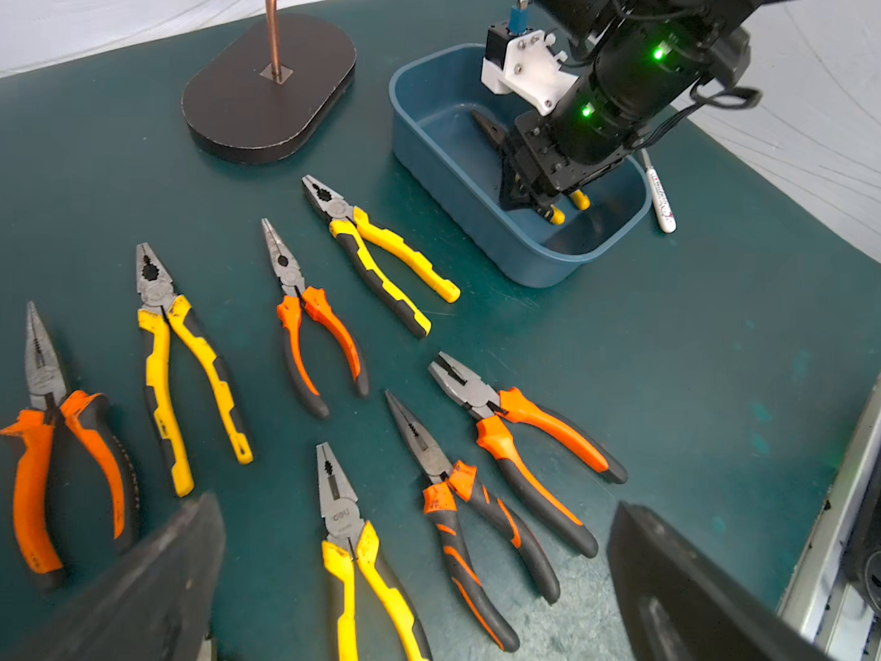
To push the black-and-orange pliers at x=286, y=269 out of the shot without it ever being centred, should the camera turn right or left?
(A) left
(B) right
(B) right
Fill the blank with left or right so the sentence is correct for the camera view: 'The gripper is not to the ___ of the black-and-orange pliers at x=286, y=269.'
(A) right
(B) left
(B) left
